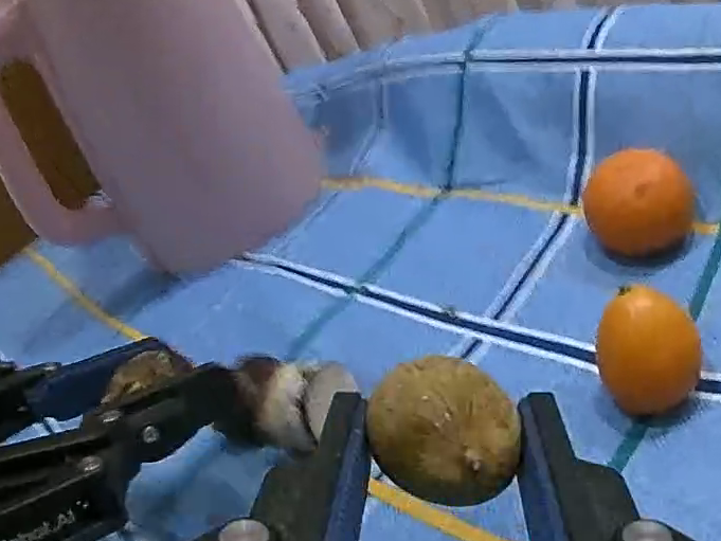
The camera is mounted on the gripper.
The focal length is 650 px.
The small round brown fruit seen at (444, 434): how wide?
3 centimeters
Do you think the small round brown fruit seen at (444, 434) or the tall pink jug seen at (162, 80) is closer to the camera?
the small round brown fruit
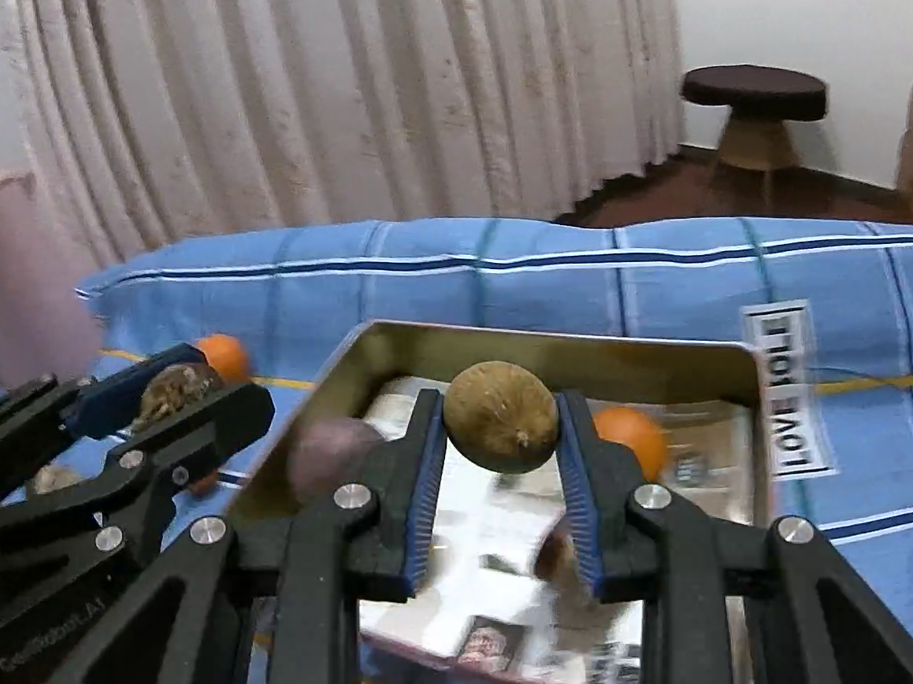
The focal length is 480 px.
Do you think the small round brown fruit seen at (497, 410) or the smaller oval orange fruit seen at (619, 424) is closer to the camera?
the small round brown fruit
